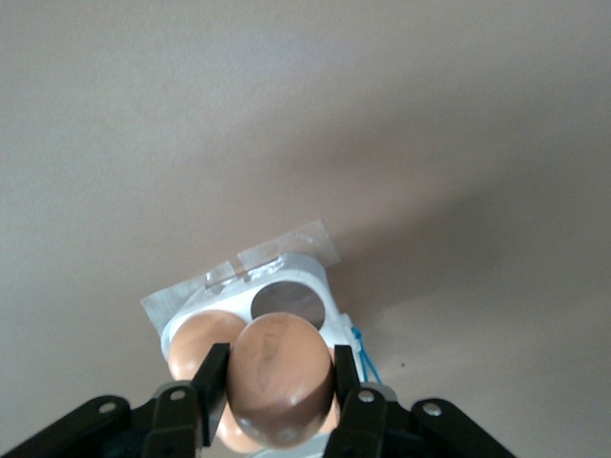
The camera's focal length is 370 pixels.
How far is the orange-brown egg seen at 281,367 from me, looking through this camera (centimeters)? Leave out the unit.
13.4
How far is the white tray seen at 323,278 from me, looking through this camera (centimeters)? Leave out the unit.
21.8
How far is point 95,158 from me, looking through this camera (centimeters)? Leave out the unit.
21.8
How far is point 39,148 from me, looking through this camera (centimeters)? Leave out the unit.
21.7
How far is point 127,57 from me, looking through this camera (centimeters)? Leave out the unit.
20.1
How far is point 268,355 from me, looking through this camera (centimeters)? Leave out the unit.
13.7
